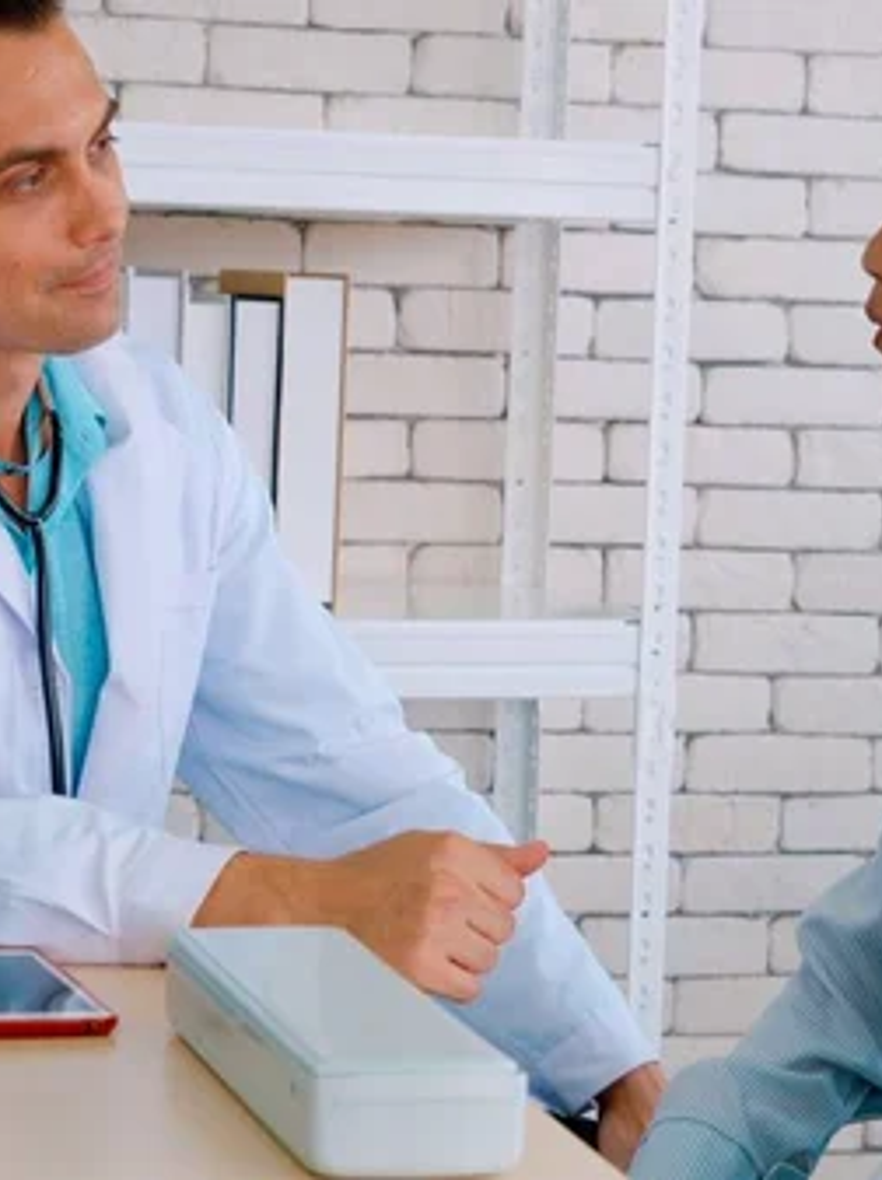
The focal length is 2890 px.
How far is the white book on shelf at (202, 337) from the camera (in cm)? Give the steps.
Endpoints: (216, 282), (213, 405)
True size ≈ 12.3 cm
Apparent size = √((216 - 213)² + (405 - 282)²) = 123 px
Depth = focal length × true size / apparent size = 2890 × 12.3 / 123 = 289.0 cm
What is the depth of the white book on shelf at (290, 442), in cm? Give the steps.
Endpoints: (324, 275), (324, 603)
True size ≈ 33.1 cm
Apparent size = 603 - 275 = 328 px
Depth = focal length × true size / apparent size = 2890 × 33.1 / 328 = 291.6 cm
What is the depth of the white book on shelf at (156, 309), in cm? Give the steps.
Endpoints: (175, 271), (175, 361)
True size ≈ 9.0 cm
Apparent size = 361 - 271 = 90 px
Depth = focal length × true size / apparent size = 2890 × 9.0 / 90 = 289.0 cm
